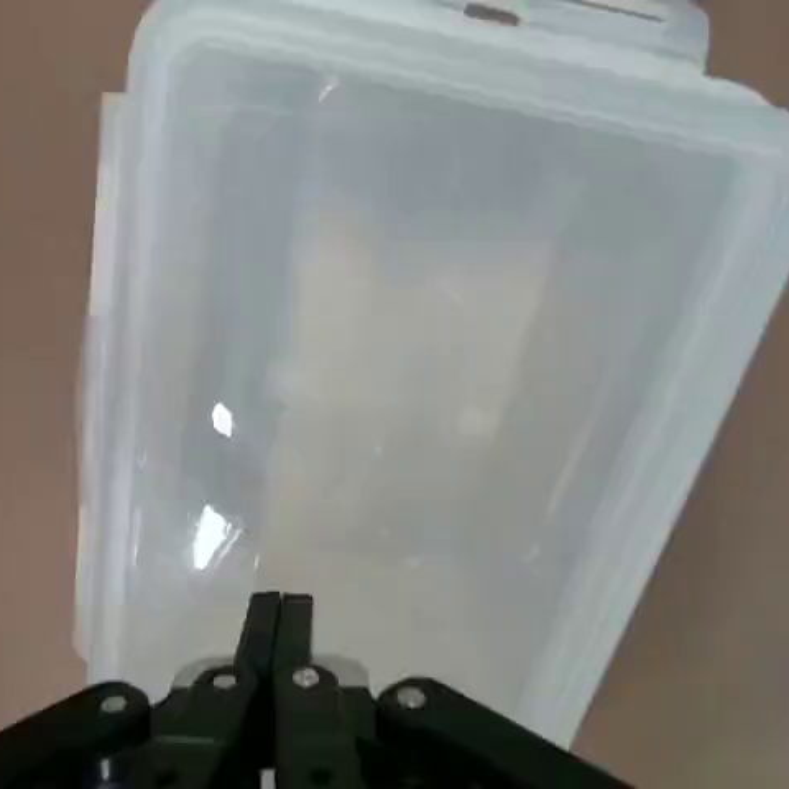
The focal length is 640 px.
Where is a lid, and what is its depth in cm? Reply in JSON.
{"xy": [433, 329], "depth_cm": 27.3}
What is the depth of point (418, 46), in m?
0.140
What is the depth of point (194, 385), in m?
0.283
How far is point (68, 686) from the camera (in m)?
0.358
